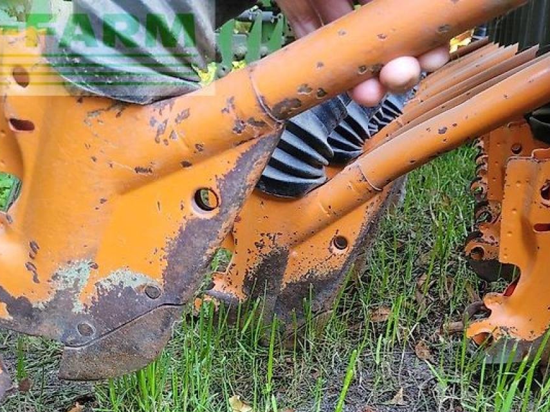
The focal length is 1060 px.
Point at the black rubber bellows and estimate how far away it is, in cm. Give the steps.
Position in the image: (303, 152)
Opposite edges: (275, 195), (338, 97)
Span in pixels = sqrt((338 - 275)^2 + (195 - 97)^2) = 117 px
Physical span ≈ 12.5 cm
Distance = focal length * physical span / span in pixels = 1060 * 12.5 / 117 = 113.2 cm
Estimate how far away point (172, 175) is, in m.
0.912
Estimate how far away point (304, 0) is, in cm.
104.3
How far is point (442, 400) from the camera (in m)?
1.092
